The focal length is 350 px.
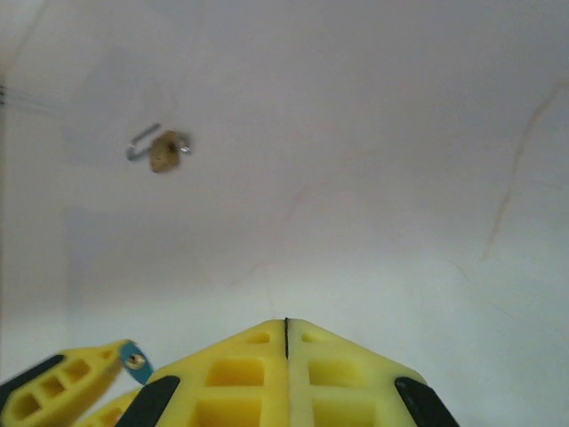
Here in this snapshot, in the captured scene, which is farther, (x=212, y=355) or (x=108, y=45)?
(x=108, y=45)

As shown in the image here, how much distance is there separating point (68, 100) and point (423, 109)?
482mm

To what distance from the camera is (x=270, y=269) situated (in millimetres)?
220

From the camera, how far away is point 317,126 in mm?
203

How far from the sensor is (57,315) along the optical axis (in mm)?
449

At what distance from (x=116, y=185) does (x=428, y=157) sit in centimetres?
31.3

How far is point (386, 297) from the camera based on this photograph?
171mm

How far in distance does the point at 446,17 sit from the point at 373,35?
36 millimetres

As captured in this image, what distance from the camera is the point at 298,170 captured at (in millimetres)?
211

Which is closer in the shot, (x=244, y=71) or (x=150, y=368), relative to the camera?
(x=150, y=368)

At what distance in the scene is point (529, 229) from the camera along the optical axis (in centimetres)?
13.6

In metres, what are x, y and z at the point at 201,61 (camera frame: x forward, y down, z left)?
(0.281, -0.123, 0.066)

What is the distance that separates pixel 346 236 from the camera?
187mm

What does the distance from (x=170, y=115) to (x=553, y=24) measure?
0.872 ft

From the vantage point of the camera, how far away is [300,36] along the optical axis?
0.710 ft

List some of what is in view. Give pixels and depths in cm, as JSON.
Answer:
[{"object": "brass padlock", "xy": [164, 151], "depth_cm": 28.5}, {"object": "teal padlock", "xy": [134, 360], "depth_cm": 19.2}]

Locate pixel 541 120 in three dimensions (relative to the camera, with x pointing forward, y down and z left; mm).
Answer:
(135, -36, -101)

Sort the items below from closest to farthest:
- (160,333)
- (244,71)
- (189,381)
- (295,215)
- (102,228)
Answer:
1. (189,381)
2. (295,215)
3. (244,71)
4. (160,333)
5. (102,228)
